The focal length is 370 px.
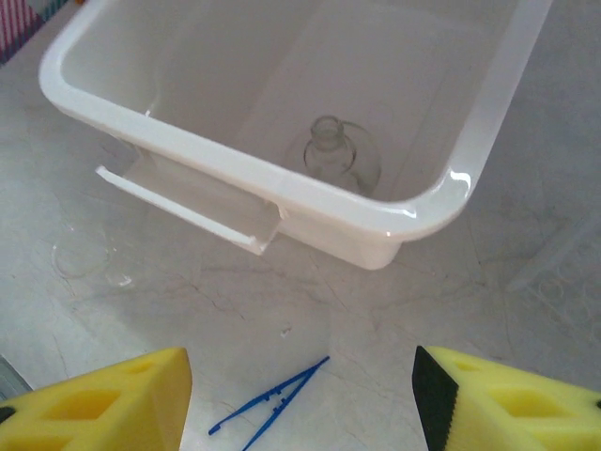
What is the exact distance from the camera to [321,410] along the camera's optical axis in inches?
10.77

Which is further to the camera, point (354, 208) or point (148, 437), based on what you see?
point (354, 208)

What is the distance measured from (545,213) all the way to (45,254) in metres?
0.459

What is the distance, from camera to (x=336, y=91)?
14.57 inches

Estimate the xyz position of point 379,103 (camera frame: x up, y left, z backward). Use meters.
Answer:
(0.119, -0.081, -0.356)

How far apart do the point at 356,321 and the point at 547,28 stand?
1.110ft

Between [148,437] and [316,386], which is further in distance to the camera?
[316,386]

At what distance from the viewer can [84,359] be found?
1.050 ft

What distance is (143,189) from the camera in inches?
6.98

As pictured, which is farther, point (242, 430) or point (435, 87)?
point (435, 87)

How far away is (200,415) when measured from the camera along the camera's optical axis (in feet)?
0.941

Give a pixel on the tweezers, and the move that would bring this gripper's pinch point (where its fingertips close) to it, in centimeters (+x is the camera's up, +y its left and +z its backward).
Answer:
(290, 396), offset (-9.3, 0.6, -18.5)

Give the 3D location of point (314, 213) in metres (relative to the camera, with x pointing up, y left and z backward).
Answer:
(0.005, -0.007, -0.145)

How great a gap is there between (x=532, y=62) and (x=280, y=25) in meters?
0.246

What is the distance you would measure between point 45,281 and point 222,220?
0.919 feet

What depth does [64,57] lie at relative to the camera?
20.4cm

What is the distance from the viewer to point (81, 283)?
348 millimetres

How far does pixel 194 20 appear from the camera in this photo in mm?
273
